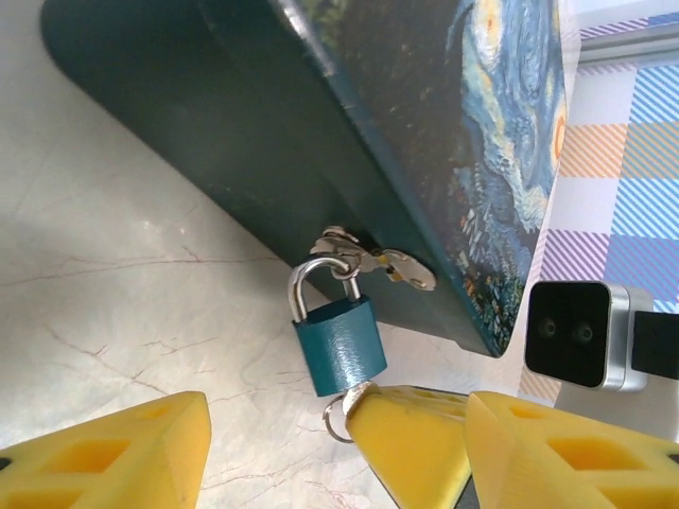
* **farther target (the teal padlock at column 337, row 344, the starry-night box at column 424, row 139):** the teal padlock
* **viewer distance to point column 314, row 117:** 6.9 cm
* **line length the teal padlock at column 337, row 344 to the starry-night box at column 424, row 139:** 6.3 cm
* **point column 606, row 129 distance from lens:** 65.4 cm
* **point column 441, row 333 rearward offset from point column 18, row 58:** 7.5 cm
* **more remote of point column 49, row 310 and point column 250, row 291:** point column 250, row 291
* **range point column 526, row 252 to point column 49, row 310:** 16.5 cm
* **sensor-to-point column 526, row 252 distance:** 17.1 cm
